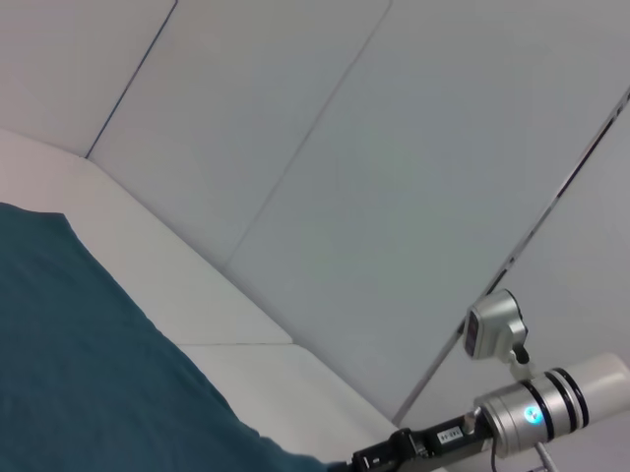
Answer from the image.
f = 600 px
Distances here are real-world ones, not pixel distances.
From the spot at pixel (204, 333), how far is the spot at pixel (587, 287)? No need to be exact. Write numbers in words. forty-nine centimetres
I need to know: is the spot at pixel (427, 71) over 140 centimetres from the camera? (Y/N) N
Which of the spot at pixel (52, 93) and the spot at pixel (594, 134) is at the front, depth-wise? the spot at pixel (594, 134)
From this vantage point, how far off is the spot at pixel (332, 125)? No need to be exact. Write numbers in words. ninety-four centimetres
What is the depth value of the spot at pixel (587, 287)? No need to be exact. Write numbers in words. seventy-eight centimetres
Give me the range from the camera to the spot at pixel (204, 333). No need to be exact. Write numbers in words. seventy-three centimetres
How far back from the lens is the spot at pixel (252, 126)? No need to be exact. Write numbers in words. one hundred one centimetres
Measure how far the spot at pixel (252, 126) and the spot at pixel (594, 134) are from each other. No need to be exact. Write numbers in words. fifty-two centimetres
